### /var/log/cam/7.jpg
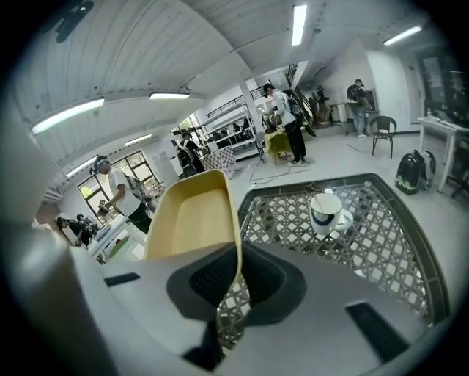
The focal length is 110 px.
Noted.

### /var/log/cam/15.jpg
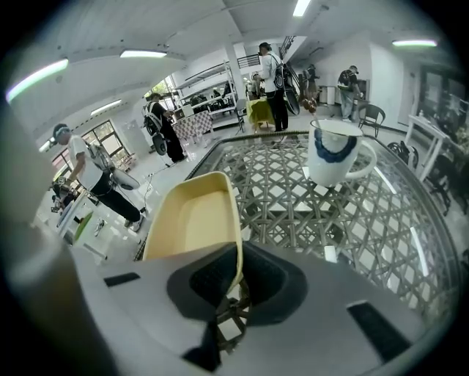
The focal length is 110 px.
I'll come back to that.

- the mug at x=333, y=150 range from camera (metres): 0.11
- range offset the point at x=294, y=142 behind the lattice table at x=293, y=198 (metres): 0.13
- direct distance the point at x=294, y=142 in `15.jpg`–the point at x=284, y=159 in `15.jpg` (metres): 0.11
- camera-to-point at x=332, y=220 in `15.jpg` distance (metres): 0.13
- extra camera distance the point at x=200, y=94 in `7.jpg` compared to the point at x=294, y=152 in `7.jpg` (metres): 1.21
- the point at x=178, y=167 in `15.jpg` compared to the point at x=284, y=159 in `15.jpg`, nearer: point at x=284, y=159 in `15.jpg`
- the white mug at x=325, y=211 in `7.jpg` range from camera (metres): 0.20
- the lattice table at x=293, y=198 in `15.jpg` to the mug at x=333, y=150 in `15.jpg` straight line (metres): 0.10
